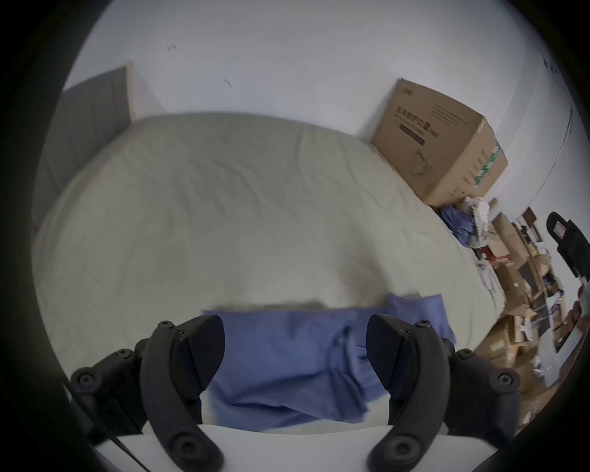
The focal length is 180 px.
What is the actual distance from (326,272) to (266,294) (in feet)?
0.385

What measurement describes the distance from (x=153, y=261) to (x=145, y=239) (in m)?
0.057

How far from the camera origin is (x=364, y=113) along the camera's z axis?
864mm

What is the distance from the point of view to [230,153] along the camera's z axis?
48.5 cm

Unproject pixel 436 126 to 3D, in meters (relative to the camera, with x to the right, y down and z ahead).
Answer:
(0.642, -0.499, 0.531)

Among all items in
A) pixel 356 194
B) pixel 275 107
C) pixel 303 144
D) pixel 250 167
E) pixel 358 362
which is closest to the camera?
pixel 358 362

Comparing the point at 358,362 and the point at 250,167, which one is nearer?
the point at 358,362

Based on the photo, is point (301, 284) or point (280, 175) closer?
point (301, 284)

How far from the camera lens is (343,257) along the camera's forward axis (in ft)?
1.137

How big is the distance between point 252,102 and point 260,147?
481 millimetres

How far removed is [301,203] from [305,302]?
23.3cm

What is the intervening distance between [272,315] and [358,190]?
1.476 ft

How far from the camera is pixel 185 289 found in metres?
0.232

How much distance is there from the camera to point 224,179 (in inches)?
15.82

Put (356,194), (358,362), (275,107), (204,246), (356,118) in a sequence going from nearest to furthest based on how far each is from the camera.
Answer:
1. (358,362)
2. (204,246)
3. (356,194)
4. (275,107)
5. (356,118)

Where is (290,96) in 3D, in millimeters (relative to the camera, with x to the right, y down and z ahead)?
(-28, -748, 758)

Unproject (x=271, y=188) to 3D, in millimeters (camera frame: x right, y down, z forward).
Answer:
(-57, -117, 422)

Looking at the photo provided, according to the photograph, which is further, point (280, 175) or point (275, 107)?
point (275, 107)

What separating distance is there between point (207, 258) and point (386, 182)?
2.241 ft

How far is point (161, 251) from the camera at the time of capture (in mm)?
254

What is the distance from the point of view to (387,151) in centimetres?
87.1

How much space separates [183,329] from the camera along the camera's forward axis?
67 millimetres

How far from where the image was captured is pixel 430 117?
546 mm
